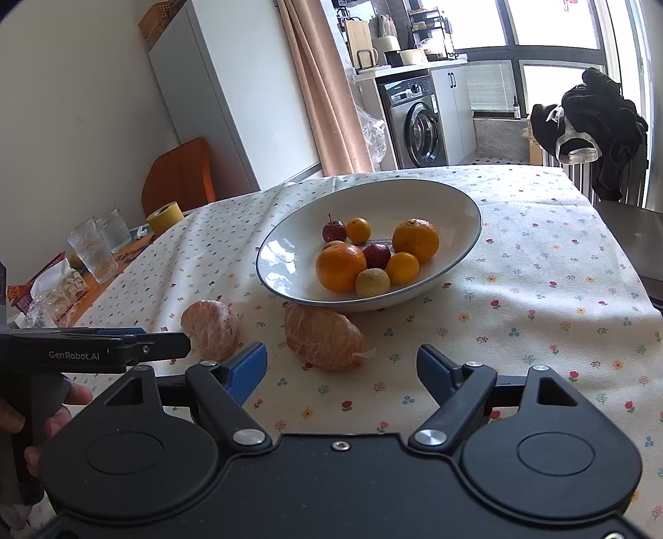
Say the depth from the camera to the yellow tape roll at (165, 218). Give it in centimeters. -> About 58.0 cm.
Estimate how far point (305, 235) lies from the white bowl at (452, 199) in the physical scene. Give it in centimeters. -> It's about 16.1 cm.
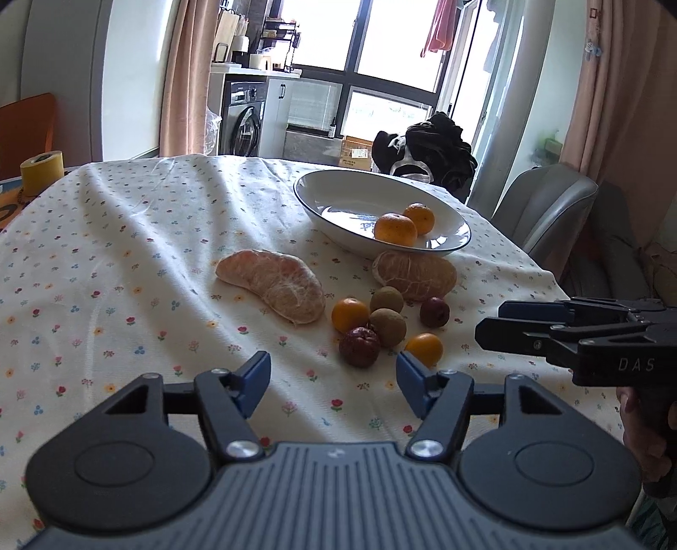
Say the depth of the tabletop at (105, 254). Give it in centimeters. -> About 23.2 cm.
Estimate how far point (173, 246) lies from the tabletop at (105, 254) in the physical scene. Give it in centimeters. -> It's about 6.9 cm.
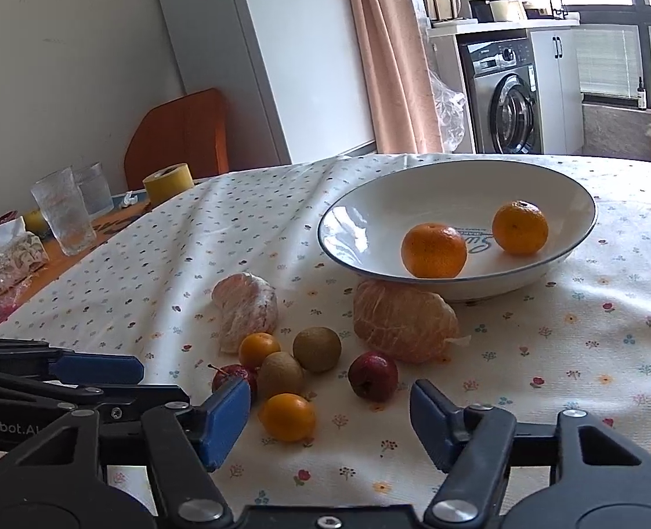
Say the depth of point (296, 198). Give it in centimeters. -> About 52.8 cm.
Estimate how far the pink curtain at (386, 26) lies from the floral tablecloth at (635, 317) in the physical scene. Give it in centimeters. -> It's about 126.0 cm.
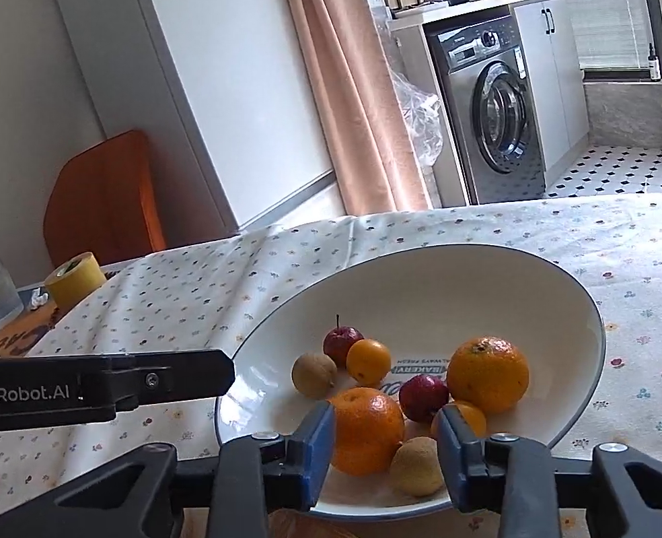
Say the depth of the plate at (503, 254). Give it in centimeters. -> About 30.1 cm.
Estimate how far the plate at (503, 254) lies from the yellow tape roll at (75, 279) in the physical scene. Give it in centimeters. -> It's about 53.3 cm.
